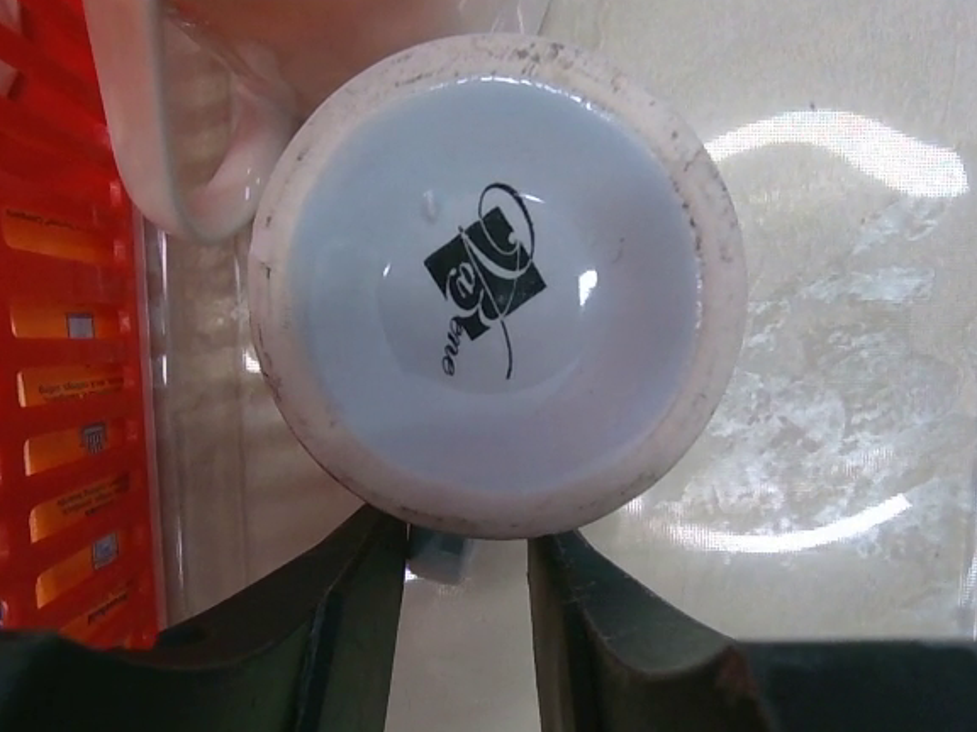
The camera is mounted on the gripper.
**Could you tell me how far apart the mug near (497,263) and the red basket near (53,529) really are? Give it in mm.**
roughly 118 mm

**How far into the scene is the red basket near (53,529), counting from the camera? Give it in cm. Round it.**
roughly 14 cm

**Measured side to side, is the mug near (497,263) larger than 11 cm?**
no

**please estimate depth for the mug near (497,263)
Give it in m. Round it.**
roughly 0.10 m

